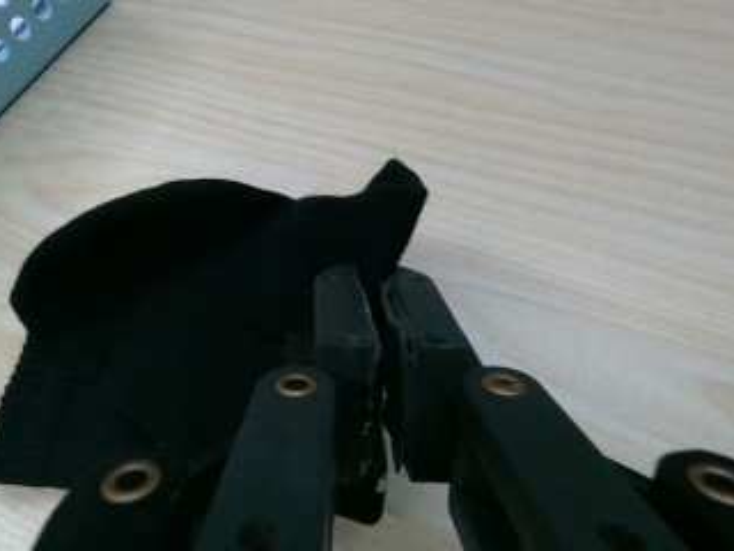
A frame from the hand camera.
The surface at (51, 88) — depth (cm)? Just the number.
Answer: 22.1
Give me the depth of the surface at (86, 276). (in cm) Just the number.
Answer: 15.9
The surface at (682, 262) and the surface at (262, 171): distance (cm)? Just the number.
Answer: 15.2
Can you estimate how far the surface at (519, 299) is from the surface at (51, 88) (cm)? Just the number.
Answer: 22.6
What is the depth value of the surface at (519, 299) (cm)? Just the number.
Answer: 16.9
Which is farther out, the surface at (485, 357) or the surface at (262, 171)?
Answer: surface at (262, 171)
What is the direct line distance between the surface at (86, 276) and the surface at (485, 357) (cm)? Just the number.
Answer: 13.3
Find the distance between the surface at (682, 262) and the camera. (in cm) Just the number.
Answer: 17.4
